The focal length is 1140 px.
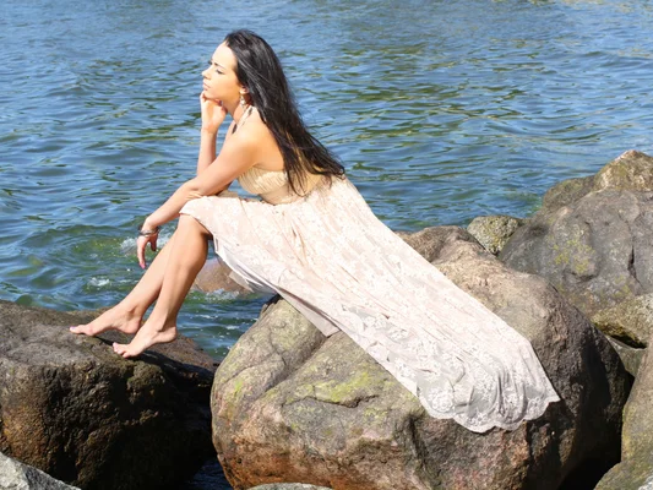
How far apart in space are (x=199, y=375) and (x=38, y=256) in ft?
13.2

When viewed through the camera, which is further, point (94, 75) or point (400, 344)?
point (94, 75)

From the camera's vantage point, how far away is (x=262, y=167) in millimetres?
6126

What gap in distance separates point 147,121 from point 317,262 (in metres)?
8.94

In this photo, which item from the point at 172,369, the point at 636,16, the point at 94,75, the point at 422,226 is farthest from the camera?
the point at 636,16

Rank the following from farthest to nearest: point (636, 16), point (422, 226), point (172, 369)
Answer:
1. point (636, 16)
2. point (422, 226)
3. point (172, 369)

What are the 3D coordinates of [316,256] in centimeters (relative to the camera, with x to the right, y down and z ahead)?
(-5, 6, 589)

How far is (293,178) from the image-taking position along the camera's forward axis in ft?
20.0

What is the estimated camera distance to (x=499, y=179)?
12.1 meters

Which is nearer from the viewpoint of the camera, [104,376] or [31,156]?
[104,376]

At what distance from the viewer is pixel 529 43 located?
735 inches

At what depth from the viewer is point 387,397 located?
5155 millimetres

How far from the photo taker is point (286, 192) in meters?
6.16

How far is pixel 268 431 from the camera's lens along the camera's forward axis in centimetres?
532

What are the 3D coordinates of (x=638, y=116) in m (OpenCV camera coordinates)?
(3.92, -1.61, 14.33)

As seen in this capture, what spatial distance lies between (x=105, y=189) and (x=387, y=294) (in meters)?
6.76

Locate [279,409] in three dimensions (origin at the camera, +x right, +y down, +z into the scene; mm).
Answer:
(-217, 767, 5299)

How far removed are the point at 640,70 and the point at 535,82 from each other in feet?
5.72

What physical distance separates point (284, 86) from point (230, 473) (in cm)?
204

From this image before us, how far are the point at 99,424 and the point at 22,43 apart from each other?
14.2 meters

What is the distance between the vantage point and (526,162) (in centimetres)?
1270

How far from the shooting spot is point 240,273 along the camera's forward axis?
596cm

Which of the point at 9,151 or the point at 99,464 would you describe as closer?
the point at 99,464
